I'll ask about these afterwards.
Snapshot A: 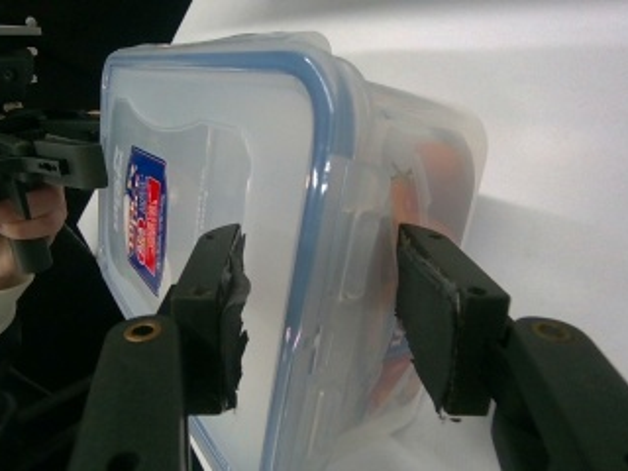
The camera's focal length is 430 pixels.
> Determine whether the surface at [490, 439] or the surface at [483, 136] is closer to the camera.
the surface at [490, 439]
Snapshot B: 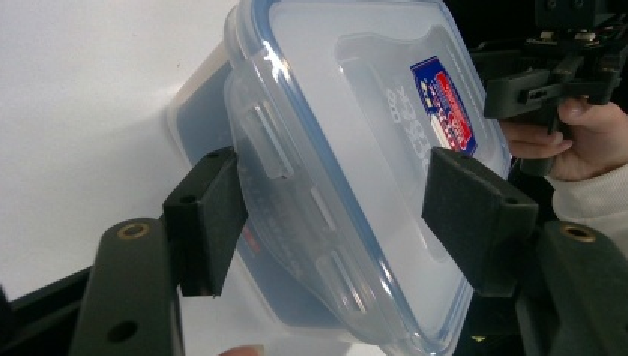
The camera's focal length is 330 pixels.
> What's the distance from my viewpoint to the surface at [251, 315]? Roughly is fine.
13 centimeters
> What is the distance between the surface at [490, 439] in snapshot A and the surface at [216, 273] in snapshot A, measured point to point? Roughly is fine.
12 centimeters
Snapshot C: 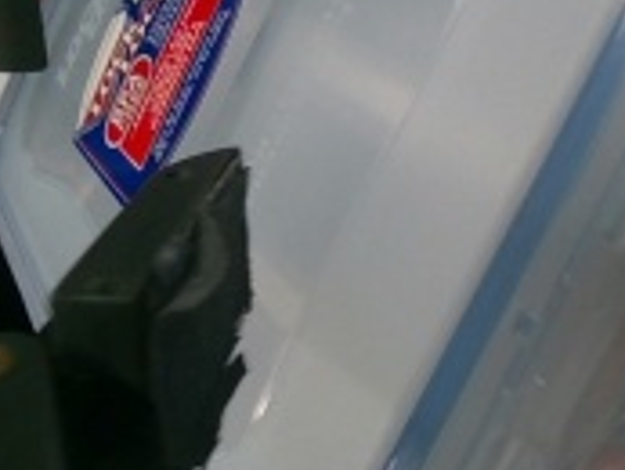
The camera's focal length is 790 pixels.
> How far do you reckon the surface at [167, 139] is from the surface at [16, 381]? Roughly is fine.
8 centimeters
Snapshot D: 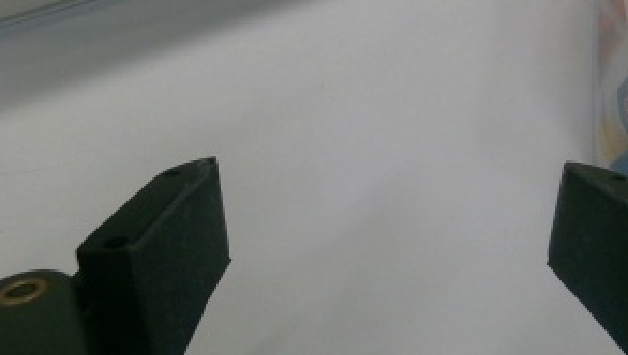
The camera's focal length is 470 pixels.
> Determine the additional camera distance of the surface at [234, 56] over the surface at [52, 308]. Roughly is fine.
15 centimeters
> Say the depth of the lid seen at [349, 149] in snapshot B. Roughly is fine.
8 centimeters
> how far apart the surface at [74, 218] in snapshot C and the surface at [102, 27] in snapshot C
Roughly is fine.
5 centimeters
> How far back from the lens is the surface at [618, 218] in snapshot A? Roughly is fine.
14 centimeters
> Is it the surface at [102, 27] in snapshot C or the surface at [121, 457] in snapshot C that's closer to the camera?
the surface at [121, 457] in snapshot C
